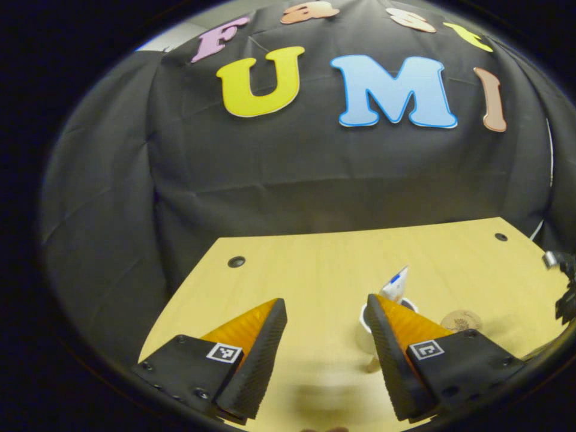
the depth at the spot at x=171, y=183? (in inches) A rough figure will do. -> roughly 32 inches
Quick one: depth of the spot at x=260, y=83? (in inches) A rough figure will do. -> roughly 21 inches
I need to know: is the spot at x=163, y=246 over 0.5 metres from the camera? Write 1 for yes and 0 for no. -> 1
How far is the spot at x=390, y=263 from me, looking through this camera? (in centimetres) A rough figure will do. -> roughly 46 centimetres
